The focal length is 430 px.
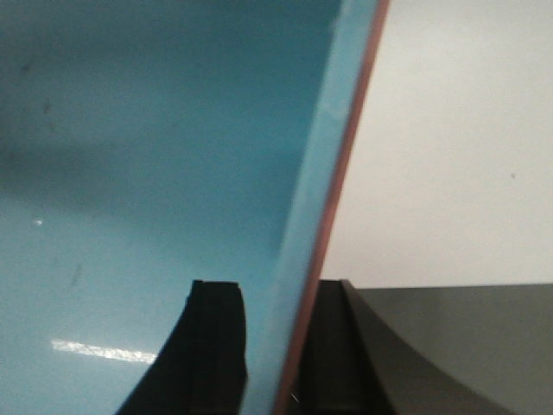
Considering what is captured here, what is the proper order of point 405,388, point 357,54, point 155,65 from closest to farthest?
point 405,388 < point 357,54 < point 155,65

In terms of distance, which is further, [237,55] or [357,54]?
[237,55]

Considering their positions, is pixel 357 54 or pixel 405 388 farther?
pixel 357 54

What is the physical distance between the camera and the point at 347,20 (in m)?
0.096

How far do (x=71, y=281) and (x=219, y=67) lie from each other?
0.385 feet

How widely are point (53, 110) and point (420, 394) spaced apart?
7.67 inches

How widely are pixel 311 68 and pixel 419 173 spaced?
185 millimetres

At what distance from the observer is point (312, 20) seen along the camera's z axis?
19.8 centimetres

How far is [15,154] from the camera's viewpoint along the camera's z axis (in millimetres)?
206

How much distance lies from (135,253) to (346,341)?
0.134 metres

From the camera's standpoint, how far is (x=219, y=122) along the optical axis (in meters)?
0.193

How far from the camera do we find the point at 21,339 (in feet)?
0.631

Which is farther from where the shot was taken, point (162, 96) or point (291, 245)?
point (162, 96)

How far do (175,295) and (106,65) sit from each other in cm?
10.9

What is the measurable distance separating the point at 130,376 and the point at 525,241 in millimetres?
316

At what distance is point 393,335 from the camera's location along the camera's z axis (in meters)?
0.088

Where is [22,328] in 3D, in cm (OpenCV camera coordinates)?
(-11.4, 6.1, 19.4)

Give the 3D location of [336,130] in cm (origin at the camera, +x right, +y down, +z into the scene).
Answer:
(1.4, -1.4, 9.7)

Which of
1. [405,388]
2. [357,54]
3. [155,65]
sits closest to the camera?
[405,388]

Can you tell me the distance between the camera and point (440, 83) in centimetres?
34.6

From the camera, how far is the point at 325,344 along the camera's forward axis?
87 millimetres

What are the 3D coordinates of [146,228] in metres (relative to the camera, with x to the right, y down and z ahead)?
(-0.059, 0.016, 0.196)

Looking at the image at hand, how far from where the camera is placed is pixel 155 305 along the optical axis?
19.4cm
